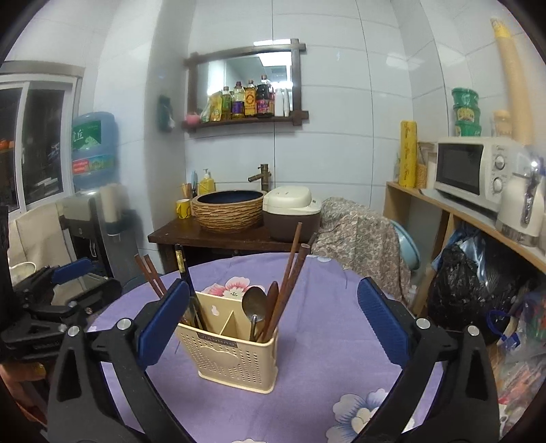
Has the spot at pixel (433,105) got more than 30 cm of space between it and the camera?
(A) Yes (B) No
A
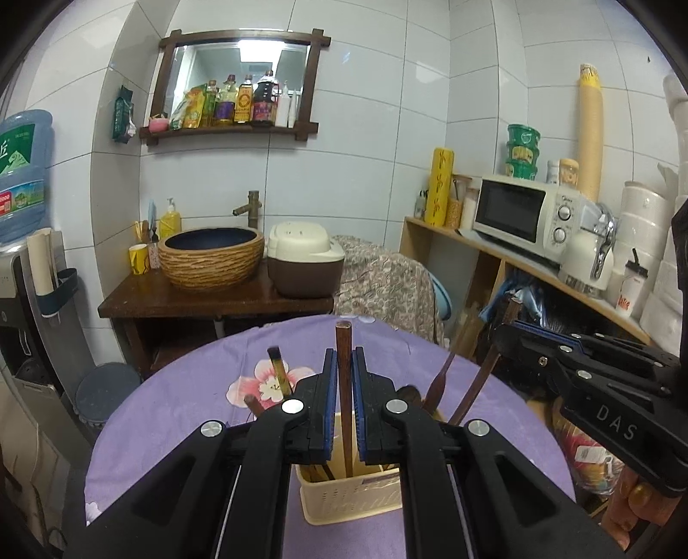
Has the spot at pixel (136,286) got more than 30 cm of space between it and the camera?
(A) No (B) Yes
B
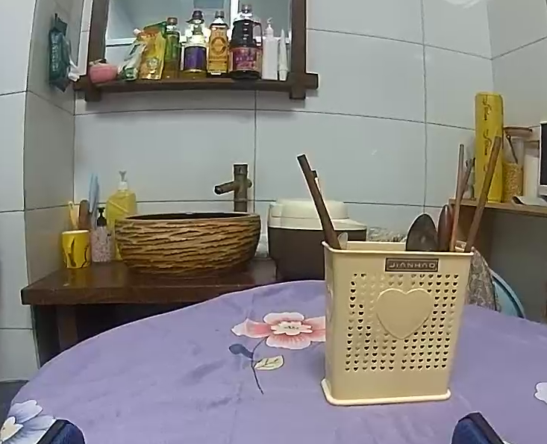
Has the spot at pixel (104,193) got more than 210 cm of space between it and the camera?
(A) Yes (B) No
B
